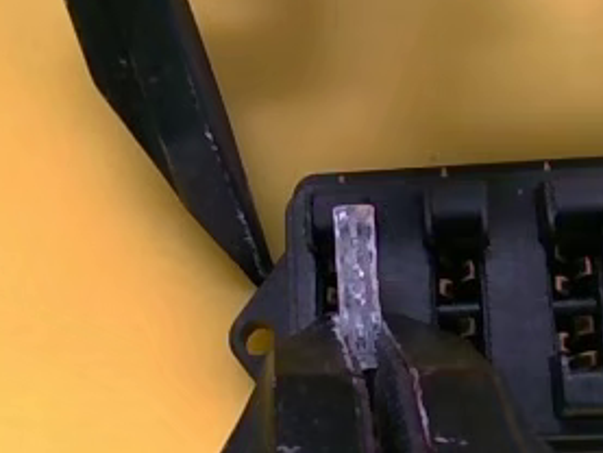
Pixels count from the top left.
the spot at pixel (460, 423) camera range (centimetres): 7.0
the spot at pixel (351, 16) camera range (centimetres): 16.0
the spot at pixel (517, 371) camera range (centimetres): 11.3
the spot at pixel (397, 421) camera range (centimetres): 7.4
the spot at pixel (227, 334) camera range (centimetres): 14.0
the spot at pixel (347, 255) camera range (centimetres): 10.6
